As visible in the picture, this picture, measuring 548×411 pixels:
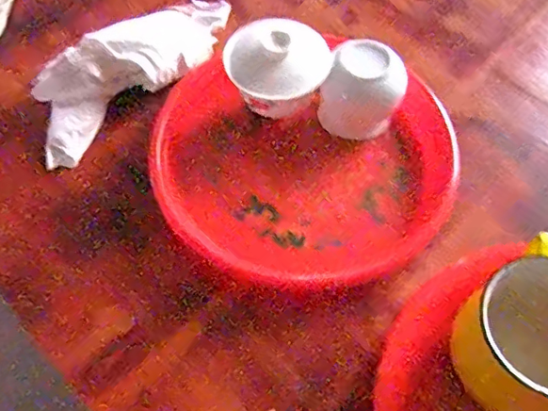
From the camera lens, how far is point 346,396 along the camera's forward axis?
37.5 centimetres

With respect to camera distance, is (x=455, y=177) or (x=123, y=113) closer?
(x=455, y=177)

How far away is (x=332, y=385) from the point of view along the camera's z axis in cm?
38.0

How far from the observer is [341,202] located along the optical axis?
452mm

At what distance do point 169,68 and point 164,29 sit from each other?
0.132 ft

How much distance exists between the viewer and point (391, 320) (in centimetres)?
39.0

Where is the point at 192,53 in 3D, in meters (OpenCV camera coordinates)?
(-0.080, -0.149, 0.524)

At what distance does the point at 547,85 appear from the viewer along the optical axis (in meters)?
0.509

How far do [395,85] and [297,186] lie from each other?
4.69 inches

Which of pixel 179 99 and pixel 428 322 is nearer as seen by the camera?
pixel 428 322

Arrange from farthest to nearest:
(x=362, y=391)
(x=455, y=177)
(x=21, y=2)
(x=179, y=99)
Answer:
(x=21, y=2) → (x=179, y=99) → (x=455, y=177) → (x=362, y=391)

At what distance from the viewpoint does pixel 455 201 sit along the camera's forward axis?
426mm

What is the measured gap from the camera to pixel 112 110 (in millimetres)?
502

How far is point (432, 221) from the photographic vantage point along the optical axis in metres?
0.419

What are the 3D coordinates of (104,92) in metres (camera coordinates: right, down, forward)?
(-0.160, -0.106, 0.500)

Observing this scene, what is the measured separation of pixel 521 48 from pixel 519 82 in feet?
0.154

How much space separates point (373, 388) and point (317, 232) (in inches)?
5.09

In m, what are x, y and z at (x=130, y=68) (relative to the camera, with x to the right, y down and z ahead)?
(-0.135, -0.129, 0.501)

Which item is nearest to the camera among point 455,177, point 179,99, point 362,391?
point 362,391

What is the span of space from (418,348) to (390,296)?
0.140 feet

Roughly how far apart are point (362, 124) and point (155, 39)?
0.210 metres

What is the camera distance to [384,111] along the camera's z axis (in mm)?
463
